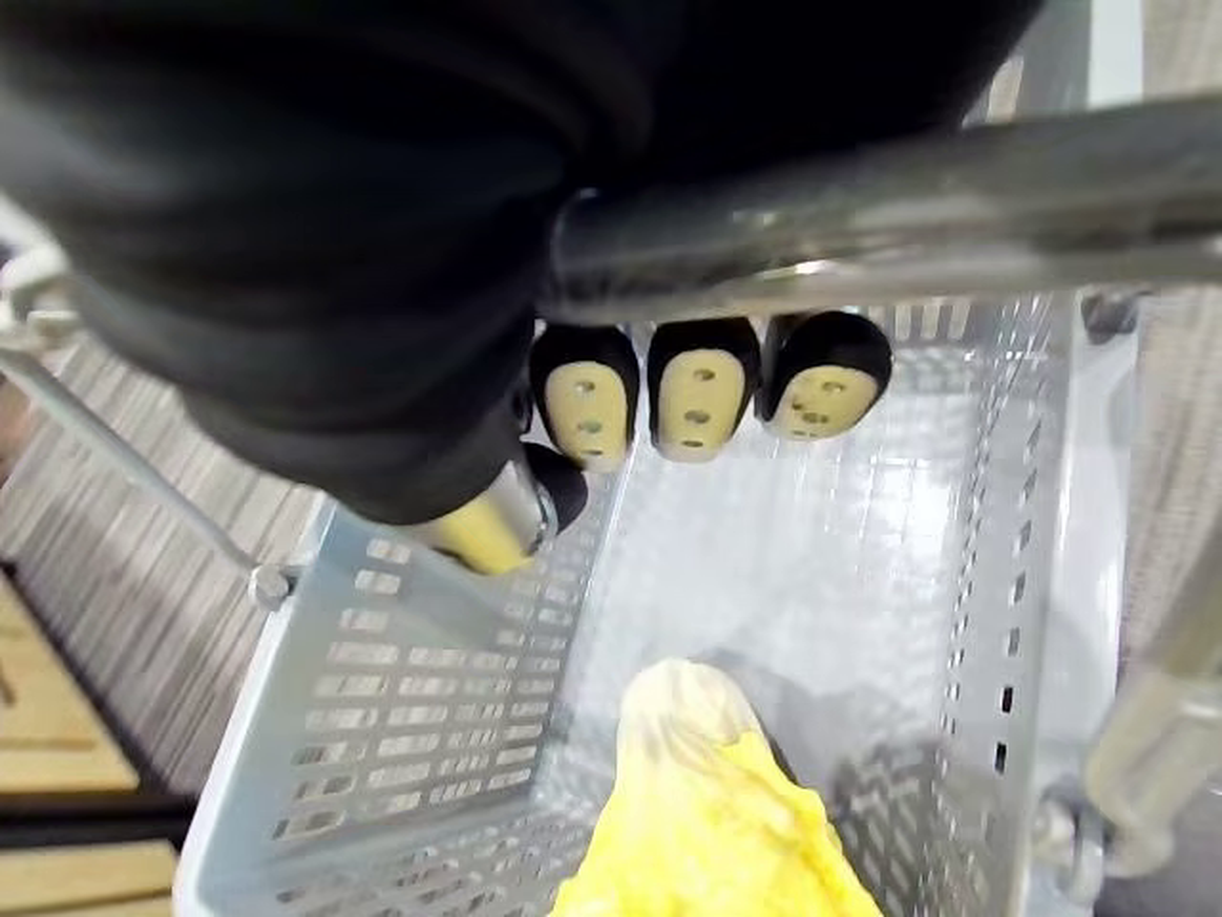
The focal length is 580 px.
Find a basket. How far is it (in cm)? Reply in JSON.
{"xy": [888, 581], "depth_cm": 32.8}
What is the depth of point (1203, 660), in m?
0.074
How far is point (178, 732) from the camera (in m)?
1.002
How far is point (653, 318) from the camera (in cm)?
7.0
